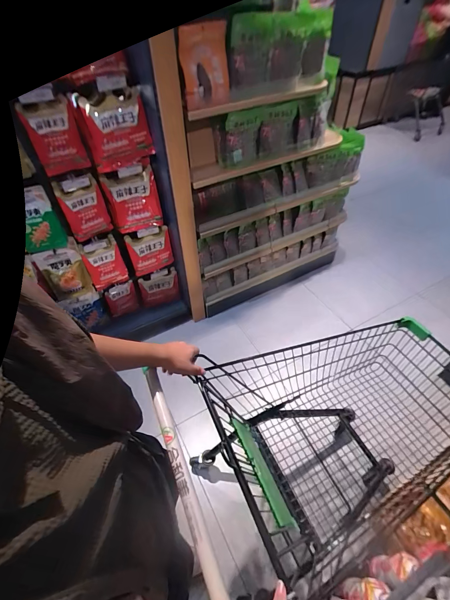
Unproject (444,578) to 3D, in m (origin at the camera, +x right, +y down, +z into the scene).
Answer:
(0.526, 0.667, 0.703)

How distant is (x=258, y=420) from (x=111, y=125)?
52.01 inches

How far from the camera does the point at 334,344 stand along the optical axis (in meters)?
0.94

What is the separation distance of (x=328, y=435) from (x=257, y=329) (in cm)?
102.3

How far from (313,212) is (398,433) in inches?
55.69

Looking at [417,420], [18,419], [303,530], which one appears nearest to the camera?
[18,419]

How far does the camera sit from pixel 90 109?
3.820 ft

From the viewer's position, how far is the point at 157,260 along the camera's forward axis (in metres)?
1.71

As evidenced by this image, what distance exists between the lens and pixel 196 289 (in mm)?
1871

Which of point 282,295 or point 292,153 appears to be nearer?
point 292,153

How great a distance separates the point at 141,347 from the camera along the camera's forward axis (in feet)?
2.02

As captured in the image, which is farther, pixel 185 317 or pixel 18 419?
pixel 185 317

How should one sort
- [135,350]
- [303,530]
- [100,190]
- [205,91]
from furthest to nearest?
[100,190] > [205,91] > [303,530] > [135,350]

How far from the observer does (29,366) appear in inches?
11.75

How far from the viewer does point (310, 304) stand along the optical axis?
7.038 ft

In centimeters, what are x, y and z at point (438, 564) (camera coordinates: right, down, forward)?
(53.5, 66.4, 73.6)

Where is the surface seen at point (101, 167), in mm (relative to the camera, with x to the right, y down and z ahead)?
(-543, -582, 1289)

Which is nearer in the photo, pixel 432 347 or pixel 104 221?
pixel 432 347

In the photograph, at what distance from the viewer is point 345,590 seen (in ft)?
3.07

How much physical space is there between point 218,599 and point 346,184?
6.705 ft

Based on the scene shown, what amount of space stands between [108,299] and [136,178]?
73.3cm

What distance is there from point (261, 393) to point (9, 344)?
83.7 centimetres

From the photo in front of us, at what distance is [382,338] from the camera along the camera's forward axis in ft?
3.40
